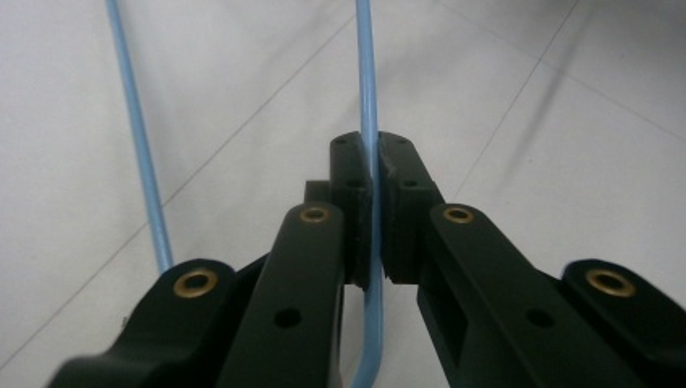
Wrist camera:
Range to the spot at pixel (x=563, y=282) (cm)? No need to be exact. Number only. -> 6
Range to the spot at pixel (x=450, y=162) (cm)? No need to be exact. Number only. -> 15
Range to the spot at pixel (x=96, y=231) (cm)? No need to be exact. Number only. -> 13
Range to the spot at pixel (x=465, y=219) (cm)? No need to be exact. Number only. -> 8
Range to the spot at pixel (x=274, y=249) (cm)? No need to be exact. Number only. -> 7
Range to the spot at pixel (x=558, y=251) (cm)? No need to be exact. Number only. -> 14
